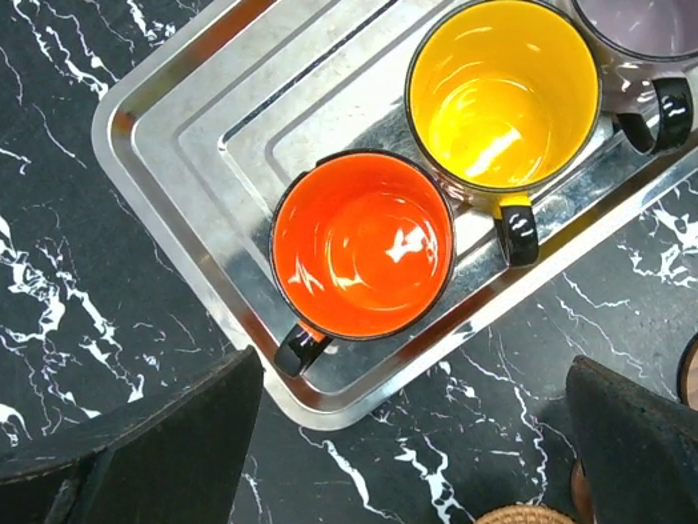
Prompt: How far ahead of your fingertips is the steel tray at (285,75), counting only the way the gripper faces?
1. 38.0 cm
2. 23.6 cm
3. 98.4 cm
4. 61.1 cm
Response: 2

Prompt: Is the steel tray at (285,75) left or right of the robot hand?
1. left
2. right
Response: 1

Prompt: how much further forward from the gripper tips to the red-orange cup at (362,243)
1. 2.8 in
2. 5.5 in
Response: 2

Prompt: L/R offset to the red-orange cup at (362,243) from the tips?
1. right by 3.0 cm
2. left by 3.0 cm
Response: 2

